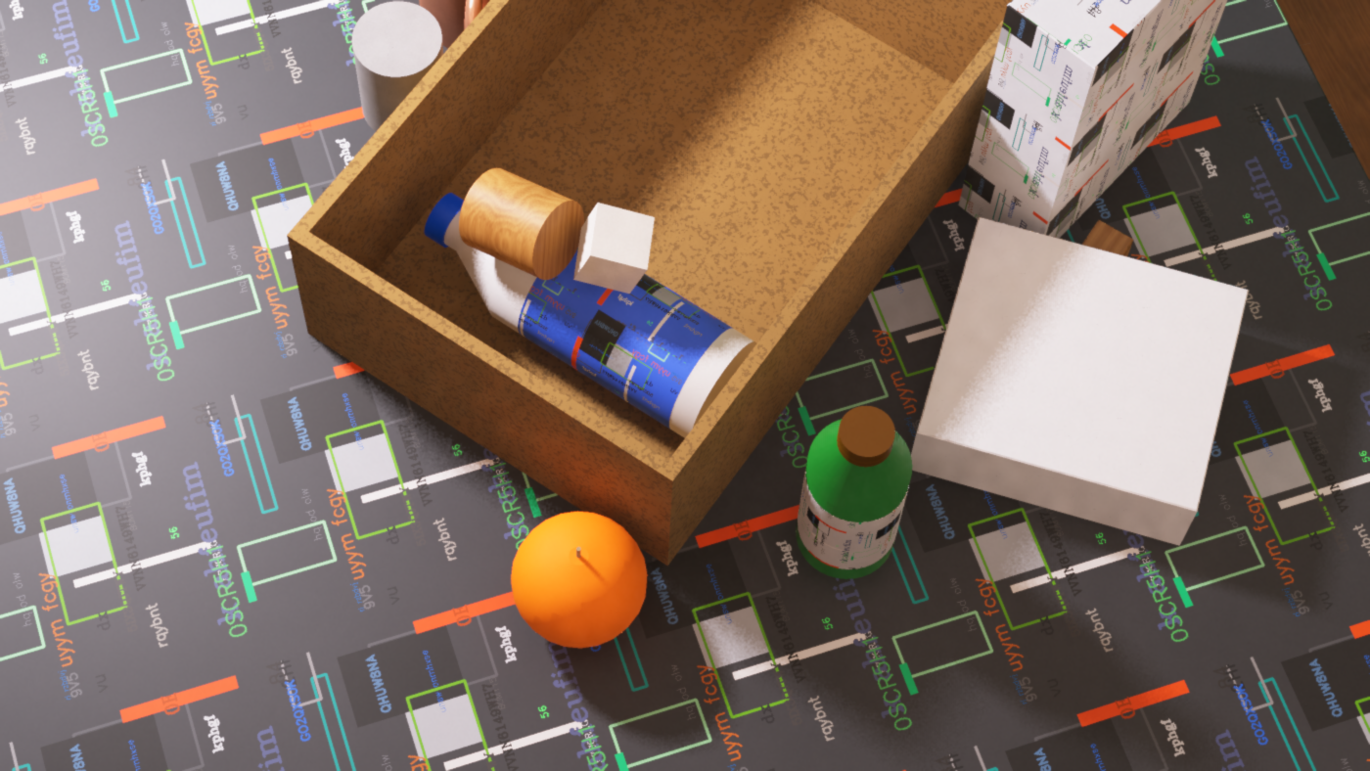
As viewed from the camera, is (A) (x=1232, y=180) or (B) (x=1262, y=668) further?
(A) (x=1232, y=180)

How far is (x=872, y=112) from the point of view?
1.651 meters

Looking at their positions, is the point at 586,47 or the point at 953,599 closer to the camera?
the point at 953,599

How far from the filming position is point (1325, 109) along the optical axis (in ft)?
5.462

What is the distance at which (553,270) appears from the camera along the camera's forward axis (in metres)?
1.498

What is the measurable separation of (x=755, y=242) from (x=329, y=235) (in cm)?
26.8

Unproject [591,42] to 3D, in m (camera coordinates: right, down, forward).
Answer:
(-0.059, -0.216, 1.667)

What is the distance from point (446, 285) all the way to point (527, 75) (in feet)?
0.481

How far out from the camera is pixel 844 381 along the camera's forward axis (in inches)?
61.87

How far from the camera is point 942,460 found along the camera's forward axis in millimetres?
1523

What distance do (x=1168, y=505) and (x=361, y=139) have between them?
541 millimetres

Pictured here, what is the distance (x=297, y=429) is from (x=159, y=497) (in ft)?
0.292

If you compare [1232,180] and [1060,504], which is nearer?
[1060,504]

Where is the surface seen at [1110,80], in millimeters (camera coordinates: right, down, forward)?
(235, -168, 1459)

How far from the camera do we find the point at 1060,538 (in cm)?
153.1

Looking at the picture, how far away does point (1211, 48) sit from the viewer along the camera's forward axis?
168.2 centimetres

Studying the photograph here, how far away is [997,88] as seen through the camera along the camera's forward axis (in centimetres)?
149.8
